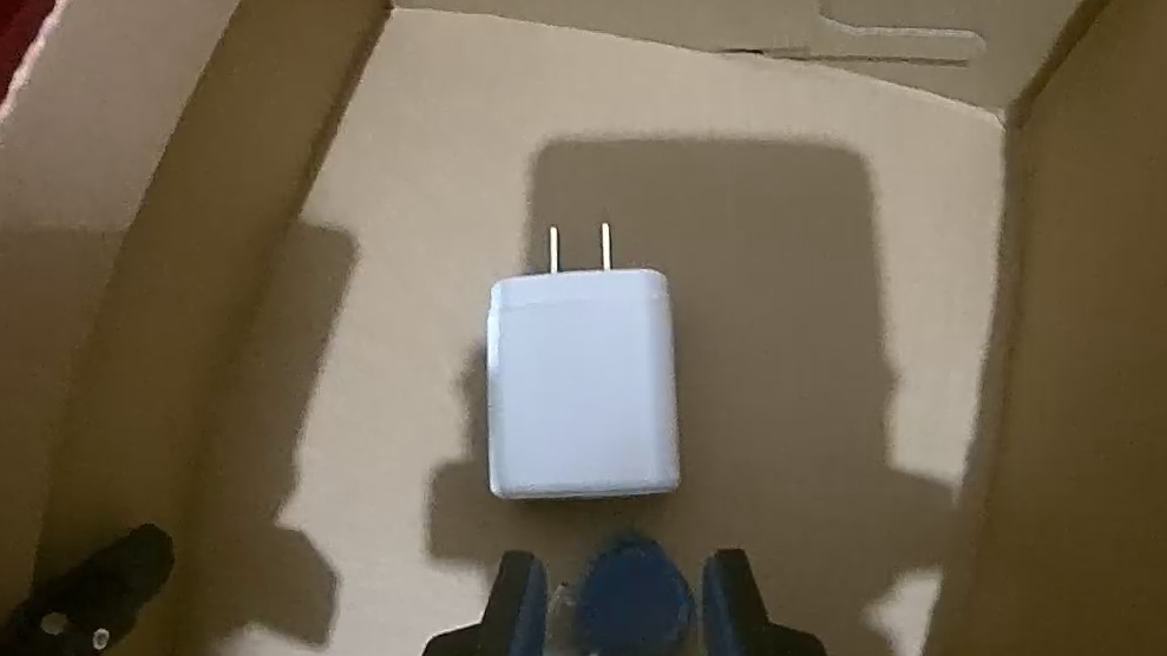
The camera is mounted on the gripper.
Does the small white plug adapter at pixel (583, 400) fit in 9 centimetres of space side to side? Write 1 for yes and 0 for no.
1
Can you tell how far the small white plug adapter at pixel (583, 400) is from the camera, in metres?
0.157 metres
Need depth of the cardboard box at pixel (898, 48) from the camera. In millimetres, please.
177 millimetres
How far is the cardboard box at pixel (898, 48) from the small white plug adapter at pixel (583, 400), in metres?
0.130 metres
